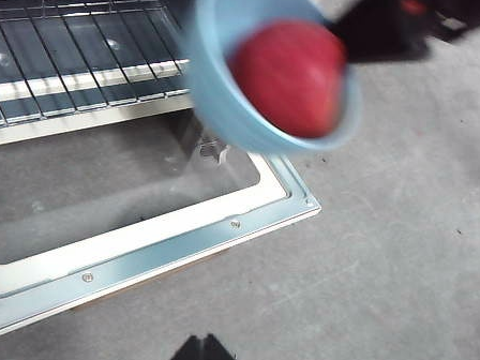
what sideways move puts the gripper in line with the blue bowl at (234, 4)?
1.8 cm right.
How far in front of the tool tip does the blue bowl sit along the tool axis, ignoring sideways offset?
~21.8 cm.
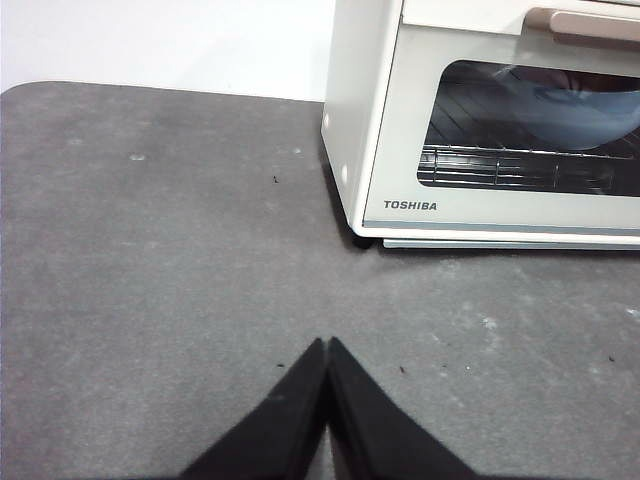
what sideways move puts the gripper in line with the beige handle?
13.4 cm right.
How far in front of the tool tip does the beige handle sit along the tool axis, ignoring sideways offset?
~17.2 cm.
